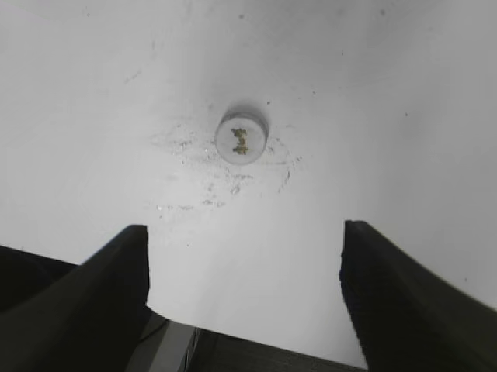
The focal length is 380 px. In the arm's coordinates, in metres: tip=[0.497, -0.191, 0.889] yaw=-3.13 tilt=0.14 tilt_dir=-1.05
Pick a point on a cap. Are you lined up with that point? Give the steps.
Cap: pixel (241, 136)
Going straight down, the gripper lands at: (255, 166)
Gap right in the image ≈ -0.007 m
Gap up in the image ≈ 0.016 m
Image right, in the arm's axes = (cos(yaw), sin(yaw)) = (cos(-3.13), sin(-3.13)) = (-1.000, -0.012)
Image up, in the arm's axes = (-sin(yaw), cos(yaw)) = (0.012, -1.000)
Move = gap right * image right + gap up * image up = -0.007 * (-1.000, -0.012) + 0.016 * (0.012, -1.000) = (0.007, -0.016) m
Target = tip + move = (0.497, -0.191) + (0.007, -0.016) = (0.504, -0.207) m
Distance to move = sqrt(0.007^2 + (-0.016)^2) = 0.017 m
Lined up (within 0.02 m)? 0.017 < 0.02, so yes
